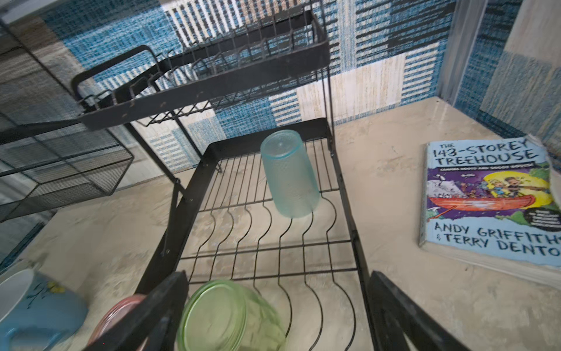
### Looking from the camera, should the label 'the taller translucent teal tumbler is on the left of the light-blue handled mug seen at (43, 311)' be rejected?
yes

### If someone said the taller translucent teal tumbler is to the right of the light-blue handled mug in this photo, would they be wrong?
no

